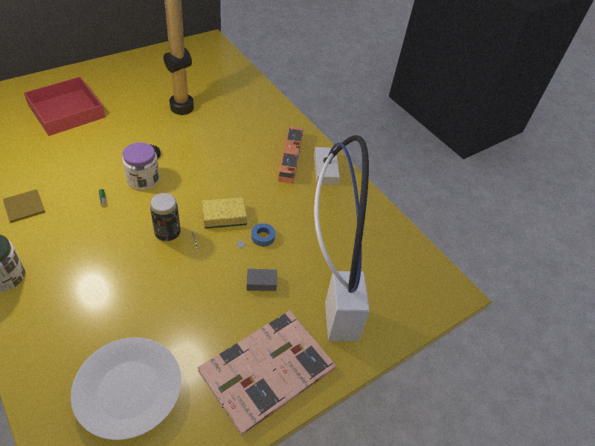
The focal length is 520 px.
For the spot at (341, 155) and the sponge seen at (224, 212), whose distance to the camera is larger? spot at (341, 155)
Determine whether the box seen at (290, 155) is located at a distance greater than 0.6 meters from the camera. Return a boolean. True
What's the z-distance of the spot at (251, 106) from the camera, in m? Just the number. 1.63
